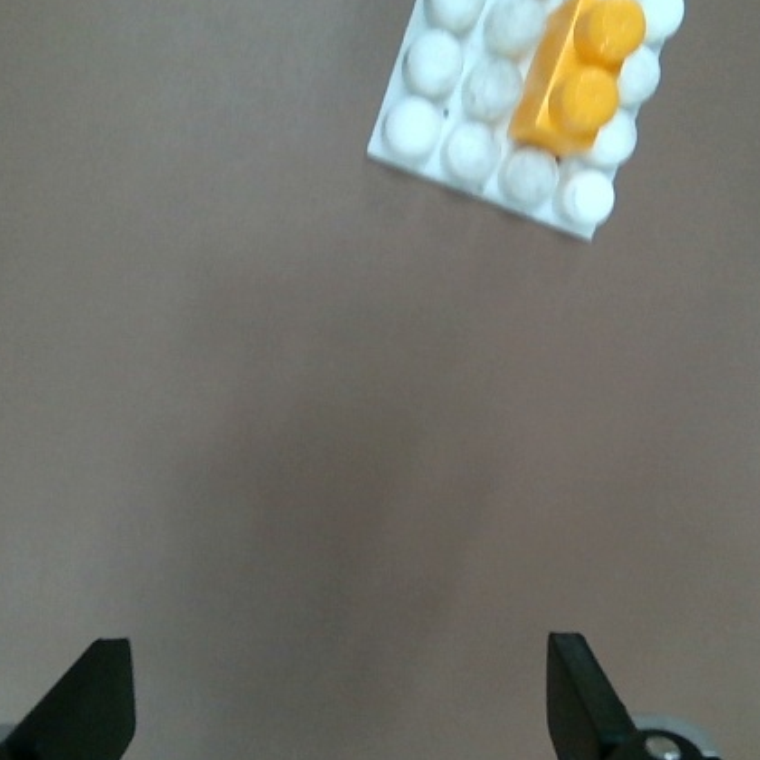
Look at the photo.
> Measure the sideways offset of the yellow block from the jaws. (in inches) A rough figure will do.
right by 4
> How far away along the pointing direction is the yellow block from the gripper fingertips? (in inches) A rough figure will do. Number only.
6
